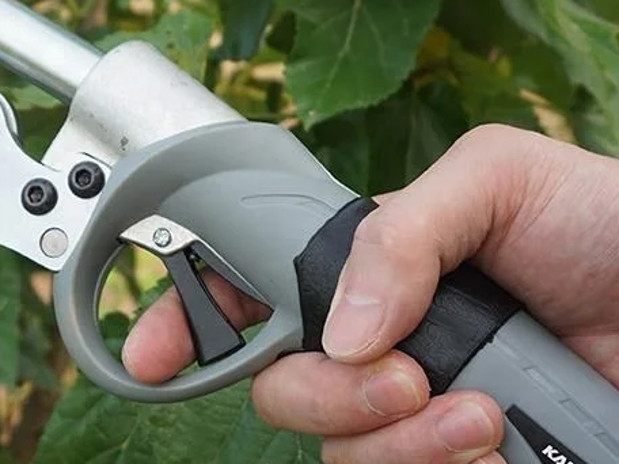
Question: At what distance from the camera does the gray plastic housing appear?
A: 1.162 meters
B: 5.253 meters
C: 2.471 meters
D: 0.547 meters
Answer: D

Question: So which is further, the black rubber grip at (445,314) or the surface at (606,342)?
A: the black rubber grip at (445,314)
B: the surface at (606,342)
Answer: B

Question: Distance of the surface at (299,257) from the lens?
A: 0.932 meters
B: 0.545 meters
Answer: B

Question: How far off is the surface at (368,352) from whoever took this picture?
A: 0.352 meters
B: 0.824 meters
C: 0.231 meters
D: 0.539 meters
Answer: D

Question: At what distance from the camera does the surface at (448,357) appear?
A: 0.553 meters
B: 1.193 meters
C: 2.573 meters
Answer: A

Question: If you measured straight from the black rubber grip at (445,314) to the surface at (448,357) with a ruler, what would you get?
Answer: 0.012 meters

